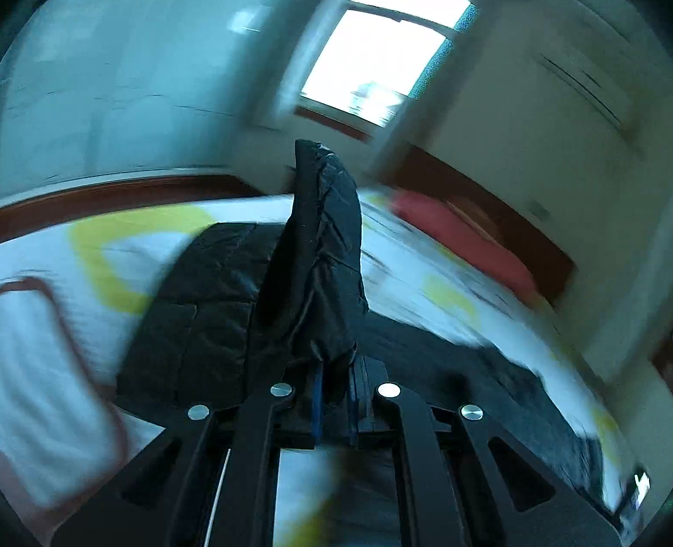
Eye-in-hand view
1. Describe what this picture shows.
A gripper is holding up part of a dark quilted garment over a bed with a patterned white sheet, with a red pillow and a bright window in the background.
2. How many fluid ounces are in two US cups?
There are 16 US fluid ounces in two US cups.
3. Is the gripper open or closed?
Closed on the fabric
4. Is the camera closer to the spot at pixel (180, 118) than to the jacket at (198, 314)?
No
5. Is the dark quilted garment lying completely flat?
No, part of it is bunched up and raised.
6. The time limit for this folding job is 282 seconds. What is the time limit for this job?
282 seconds
